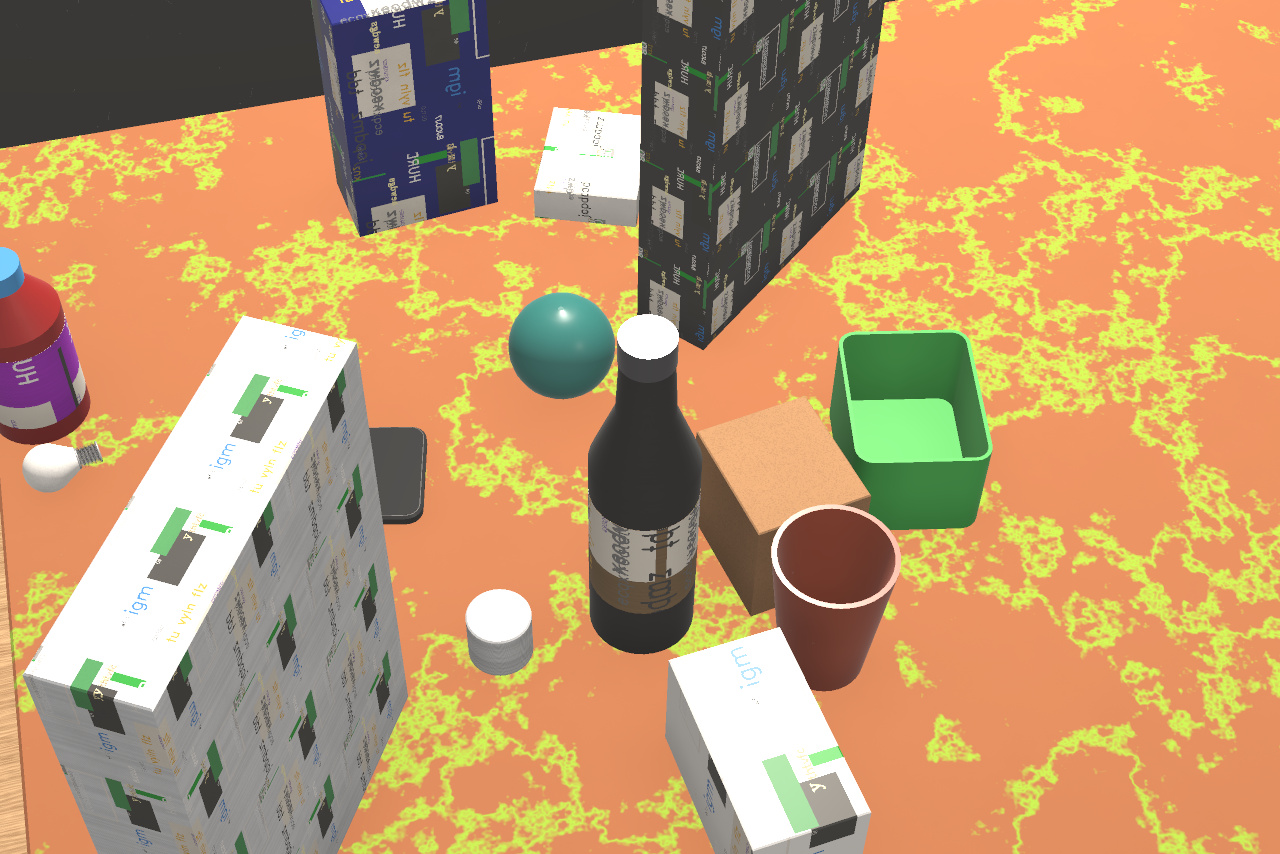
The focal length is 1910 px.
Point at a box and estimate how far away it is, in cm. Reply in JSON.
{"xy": [767, 488], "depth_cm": 106.0}
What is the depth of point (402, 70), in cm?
120.8
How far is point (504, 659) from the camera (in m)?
1.058
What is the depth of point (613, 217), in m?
1.304
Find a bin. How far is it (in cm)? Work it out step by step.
Position in the image: (913, 419)
Edge pixels: (909, 331), (913, 529)
Apparent span = √((913 - 909)² + (529 - 331)²) = 198 px
True span ≈ 12.3 cm
Distance from the camera = focal length × true span / apparent span = 1910 × 12.3 / 198 = 118.7 cm
